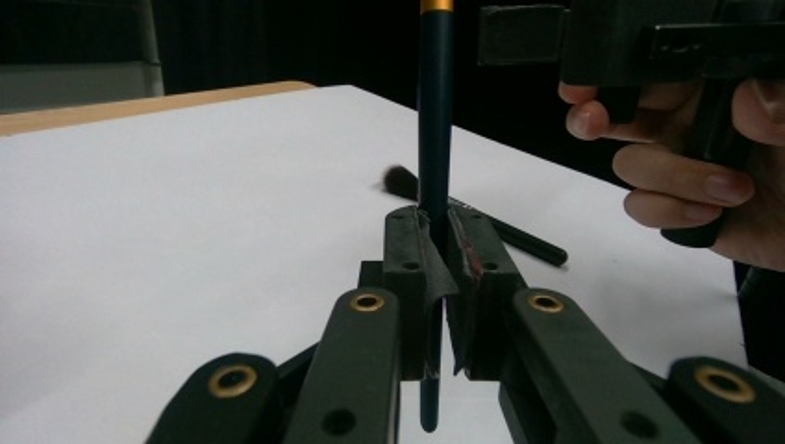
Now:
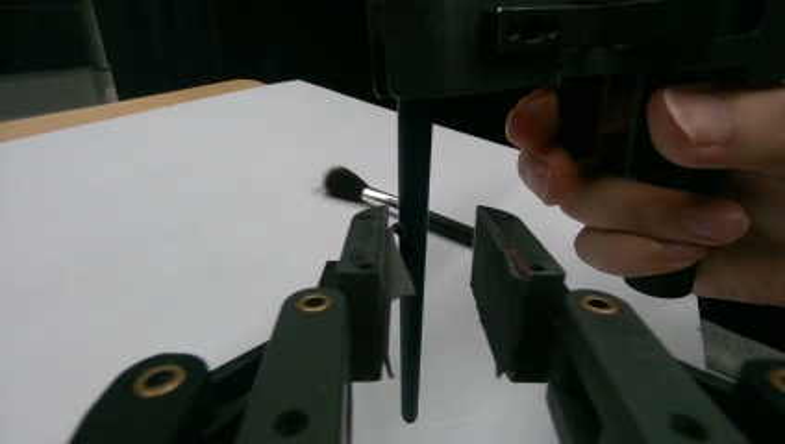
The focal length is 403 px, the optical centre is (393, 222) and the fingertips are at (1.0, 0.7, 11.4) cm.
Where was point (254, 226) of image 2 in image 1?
[321, 214]
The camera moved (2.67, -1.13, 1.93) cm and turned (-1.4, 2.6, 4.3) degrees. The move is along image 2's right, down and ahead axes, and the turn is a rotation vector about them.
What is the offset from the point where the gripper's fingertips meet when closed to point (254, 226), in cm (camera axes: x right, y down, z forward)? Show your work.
In image 1: (321, 214)
Lens distortion: small
With the camera's turn undone = (321, 214) rotated by (1.4, -2.6, -4.3) degrees = (301, 210)
Disparity in x = 301 - 254 = 47 px
Pixels from centre = 301 - 393 = -92 px
Depth = (focal length * move right - pixels from centre * move ahead) / disparity = (403 * 2.67 - (-92) * 1.93) / 47 = (1076.01 - (-177.56)) / 47 = 1253.57 / 47 = 26.7 cm
Right of the camera = (x - centre x) * depth / focal length = (254 - 393) * 26.7 / 403 = -9.2 cm
Down from the camera = (y - centre y) * depth / focal length = (226 - 222) * 26.7 / 403 = 0.3 cm
From the fingertips = (right, down, depth) - fingertips = (-9.2, 0.3, 26.7) - (1.0, 0.7, 11.4) = (-10.2, -0.4, 15.3) cm
Between the fingers? no
